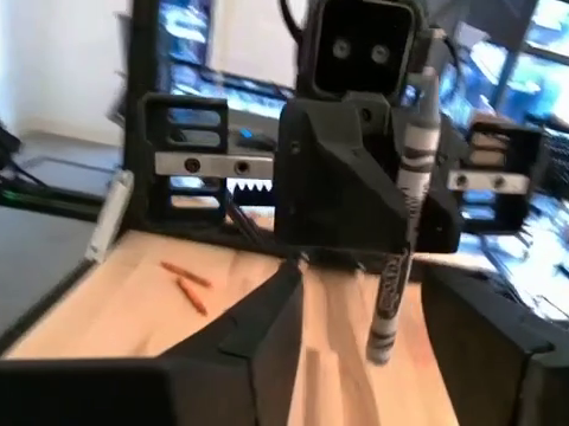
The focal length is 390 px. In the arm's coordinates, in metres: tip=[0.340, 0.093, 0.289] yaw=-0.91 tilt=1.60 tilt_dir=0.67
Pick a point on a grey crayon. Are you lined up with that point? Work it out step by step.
Grey crayon: at (423, 126)
Spot straight below the gripper: below the image
Offset right in the image: about 0.004 m
Offset up in the image: about 0.011 m
Image right, in the arm's axes = (cos(yaw), sin(yaw)) = (cos(-0.91), sin(-0.91)) = (0.614, -0.790)
Image up, in the arm's axes = (-sin(yaw), cos(yaw)) = (0.790, 0.614)
Move = offset right * image right + offset up * image up = 0.004 * (0.614, -0.790) + 0.011 * (0.790, 0.614) = (0.011, 0.004) m
Target = tip + move = (0.340, 0.093) + (0.011, 0.004) = (0.351, 0.097) m
Length of the move = sqrt(0.011^2 + 0.004^2) = 0.012 m
Lined up (within 0.02 m)? 0.012 < 0.02, so yes
